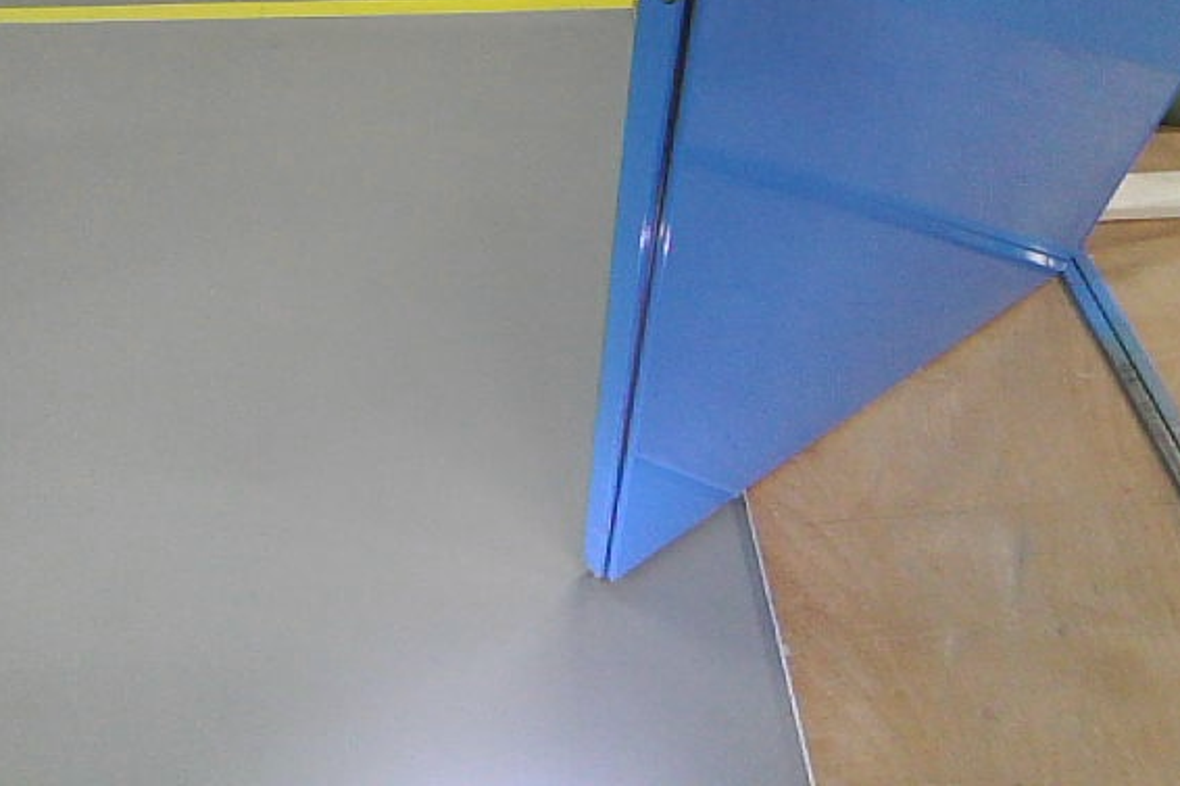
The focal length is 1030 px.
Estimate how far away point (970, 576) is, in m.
1.323
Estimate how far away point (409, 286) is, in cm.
166.2
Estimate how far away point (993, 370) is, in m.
1.535
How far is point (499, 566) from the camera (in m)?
1.367
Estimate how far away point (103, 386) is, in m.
1.570
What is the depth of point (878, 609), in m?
1.302
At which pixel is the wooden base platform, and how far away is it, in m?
(987, 580), 1.321 m
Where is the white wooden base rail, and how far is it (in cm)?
(1141, 194), 169.8 cm
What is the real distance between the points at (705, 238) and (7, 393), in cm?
117.8
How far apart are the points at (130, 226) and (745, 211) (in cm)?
126.6
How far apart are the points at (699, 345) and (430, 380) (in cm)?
65.3
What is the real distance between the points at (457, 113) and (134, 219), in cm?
61.2
